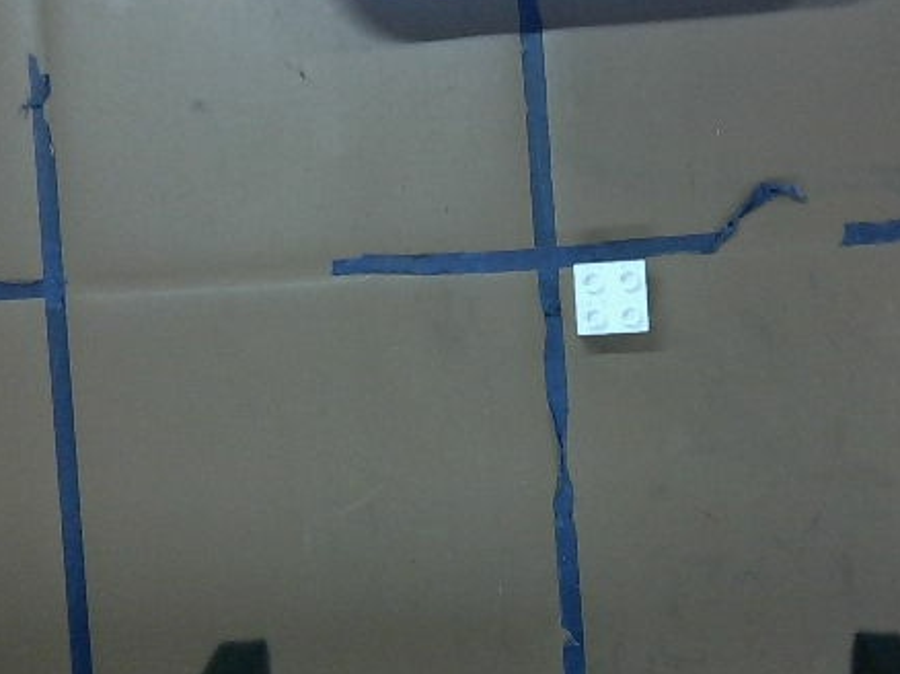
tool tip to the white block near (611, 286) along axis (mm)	272
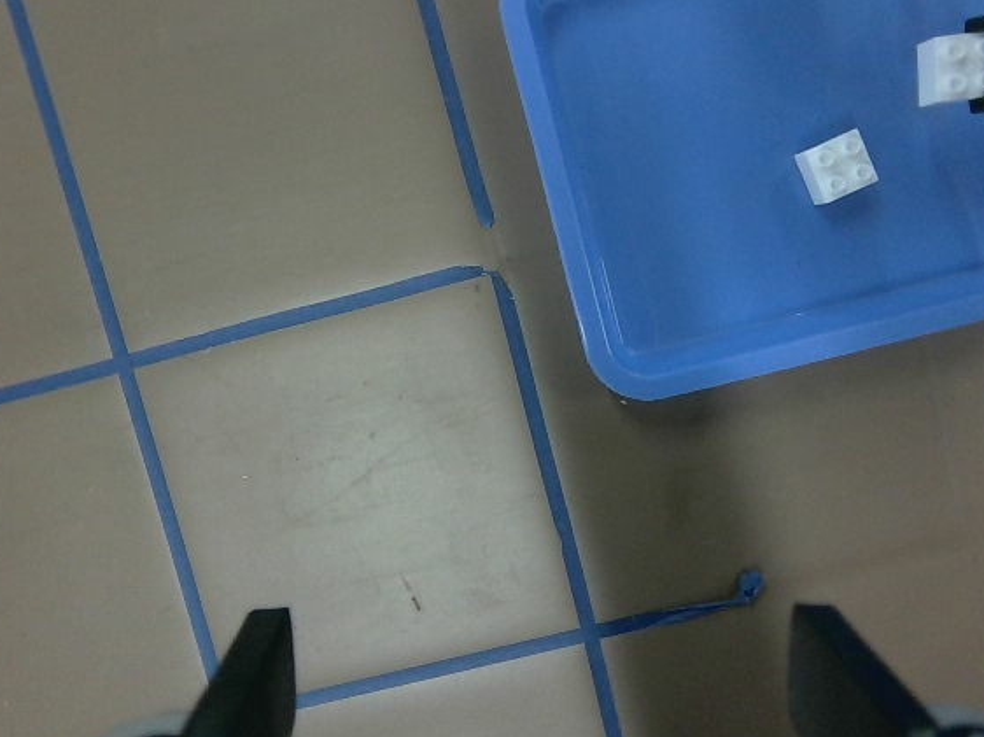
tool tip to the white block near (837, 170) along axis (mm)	319
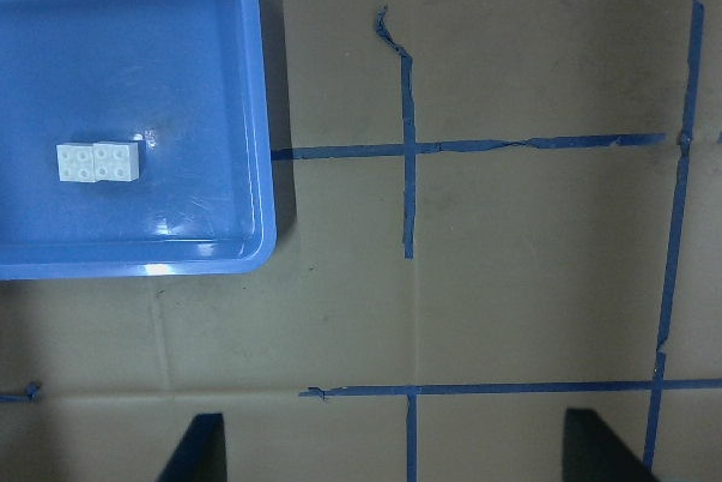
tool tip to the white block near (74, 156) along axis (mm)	335
